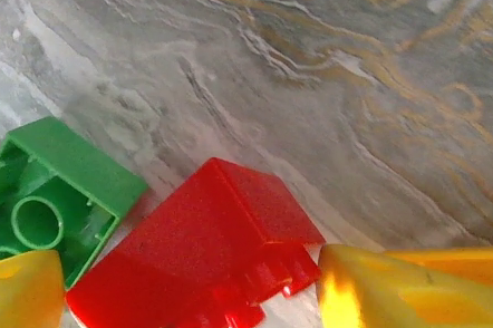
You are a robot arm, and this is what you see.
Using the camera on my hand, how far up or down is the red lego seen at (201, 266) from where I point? up: 7 mm
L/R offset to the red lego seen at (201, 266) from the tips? right: 2 mm
